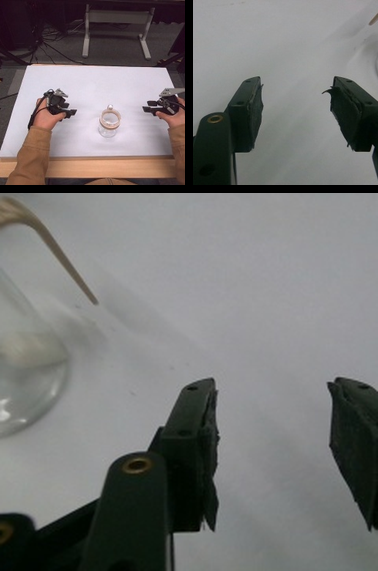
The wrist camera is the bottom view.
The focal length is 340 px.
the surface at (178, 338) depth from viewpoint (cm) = 23
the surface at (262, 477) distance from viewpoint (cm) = 17
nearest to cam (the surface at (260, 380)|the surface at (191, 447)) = surface at (191, 447)
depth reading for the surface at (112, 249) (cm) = 28
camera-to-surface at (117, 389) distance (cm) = 21
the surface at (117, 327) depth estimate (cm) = 24
